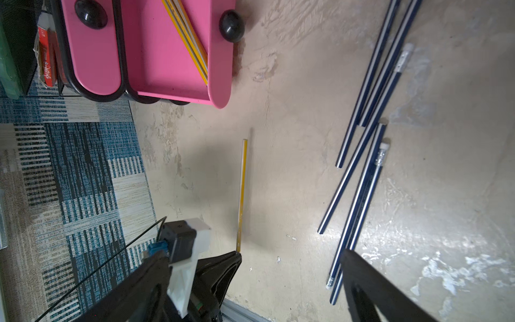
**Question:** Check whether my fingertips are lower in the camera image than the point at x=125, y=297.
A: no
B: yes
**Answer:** A

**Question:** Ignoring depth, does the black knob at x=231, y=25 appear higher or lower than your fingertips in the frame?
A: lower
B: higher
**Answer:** B

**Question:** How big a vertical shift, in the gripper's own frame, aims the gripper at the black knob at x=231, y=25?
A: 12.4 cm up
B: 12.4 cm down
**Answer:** A

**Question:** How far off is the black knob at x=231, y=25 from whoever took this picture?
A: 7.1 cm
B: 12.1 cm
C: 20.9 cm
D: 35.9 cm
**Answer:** C

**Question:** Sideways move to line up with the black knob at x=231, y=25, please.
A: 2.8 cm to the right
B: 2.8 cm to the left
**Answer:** B

